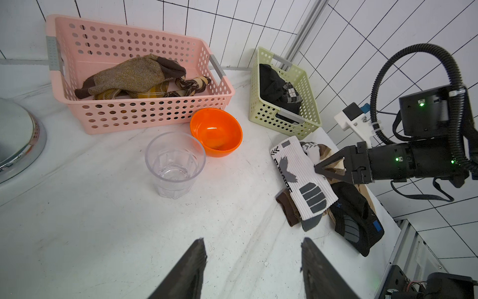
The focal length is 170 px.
### Pulling the pink basket located at column 144, row 116 to centre it in the picture: is the leading edge its left or right side?
Right

### Moving the pink basket located at column 144, row 116 away from the photo's centre by pushing: which side is the pusher on, right or left?
Right

